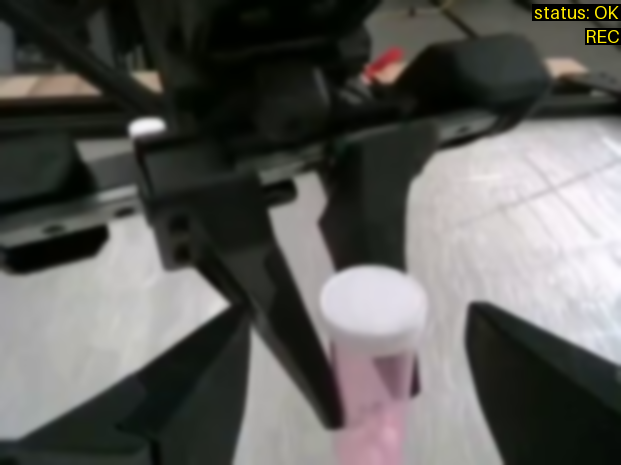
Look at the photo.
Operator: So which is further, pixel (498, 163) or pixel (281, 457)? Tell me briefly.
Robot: Pixel (498, 163) is further away.
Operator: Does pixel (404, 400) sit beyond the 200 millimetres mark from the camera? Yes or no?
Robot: no
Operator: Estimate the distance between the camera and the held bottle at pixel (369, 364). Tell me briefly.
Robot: It's roughly 122 millimetres from the lens.
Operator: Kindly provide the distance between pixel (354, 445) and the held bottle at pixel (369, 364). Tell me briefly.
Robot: My estimate is 41 millimetres.
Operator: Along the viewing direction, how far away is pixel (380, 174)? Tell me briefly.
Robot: It's about 154 millimetres away.
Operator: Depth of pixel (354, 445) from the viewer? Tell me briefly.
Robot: Maybe 149 millimetres.
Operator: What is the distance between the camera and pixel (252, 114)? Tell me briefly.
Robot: I'd say 151 millimetres.
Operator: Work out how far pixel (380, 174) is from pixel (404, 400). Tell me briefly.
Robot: Estimated: 65 millimetres.
